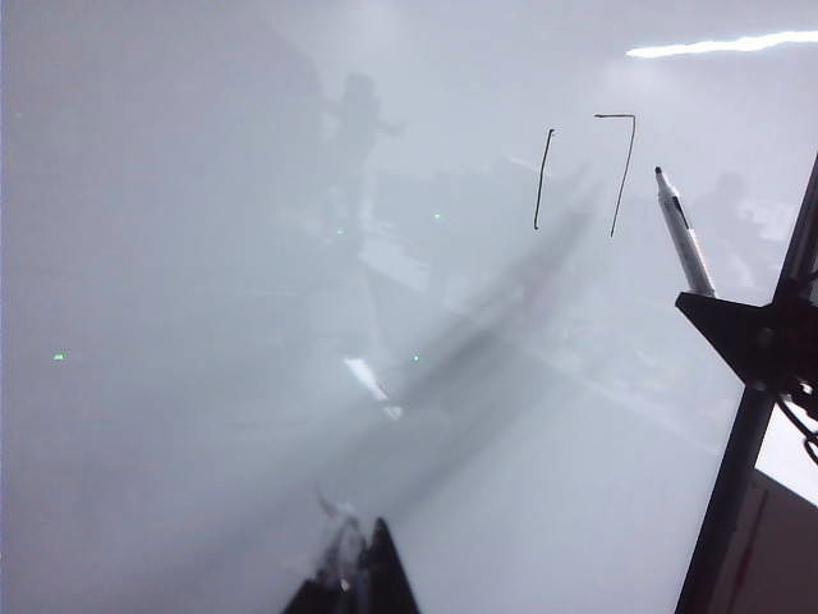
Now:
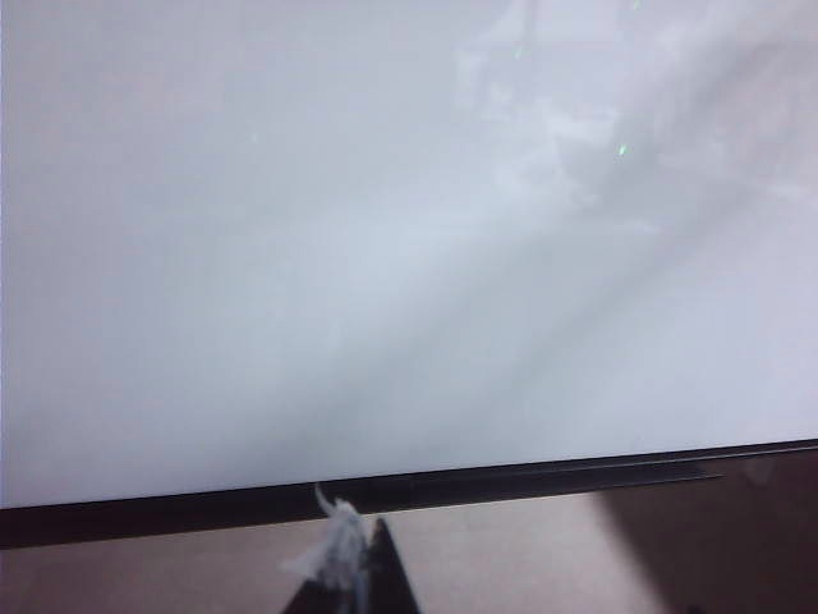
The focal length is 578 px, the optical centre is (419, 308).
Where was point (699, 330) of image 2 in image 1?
out of view
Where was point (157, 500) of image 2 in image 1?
out of view
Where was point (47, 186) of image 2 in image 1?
out of view
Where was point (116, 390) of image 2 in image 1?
out of view
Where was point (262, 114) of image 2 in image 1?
out of view
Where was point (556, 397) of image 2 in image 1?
out of view
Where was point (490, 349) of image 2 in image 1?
out of view
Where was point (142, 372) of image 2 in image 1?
out of view
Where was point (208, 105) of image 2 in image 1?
out of view
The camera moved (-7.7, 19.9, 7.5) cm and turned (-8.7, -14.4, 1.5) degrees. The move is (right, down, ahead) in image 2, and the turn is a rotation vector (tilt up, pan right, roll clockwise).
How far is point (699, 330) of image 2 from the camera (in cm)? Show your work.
Same point in image 1: out of view, so can't triangulate
Depth by eye ≈ 48.0 cm
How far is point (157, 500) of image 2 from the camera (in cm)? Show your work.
Same point in image 1: out of view, so can't triangulate
Depth by eye ≈ 46.1 cm
